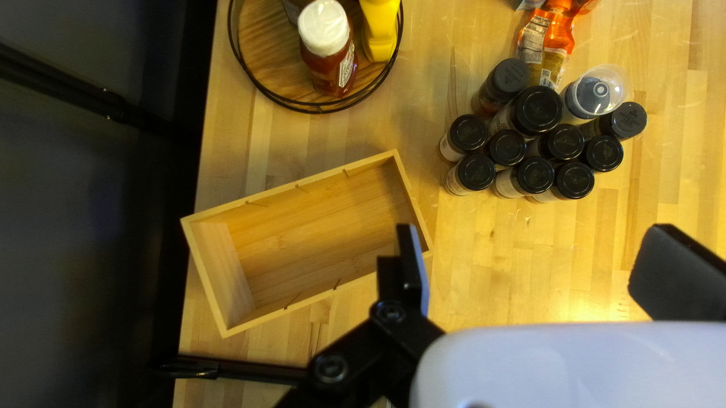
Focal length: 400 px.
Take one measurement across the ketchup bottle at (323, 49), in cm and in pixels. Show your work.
Actual size ≈ 6.0 cm
Edge pixels: (301, 54), (352, 43)
Size in pixels = √((352 - 301)² + (54 - 43)²) = 52 px
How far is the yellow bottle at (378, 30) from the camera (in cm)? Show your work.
Actual size ≈ 4.4 cm
Edge pixels: (363, 30), (397, 30)
Size in pixels = 397 - 363 = 34 px
Distance from the camera = focal length · actual size / size in pixels = 400 · 4.4 / 34 = 51.8 cm
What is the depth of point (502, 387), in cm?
6.9
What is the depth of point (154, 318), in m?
0.747
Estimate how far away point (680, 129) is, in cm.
56.8
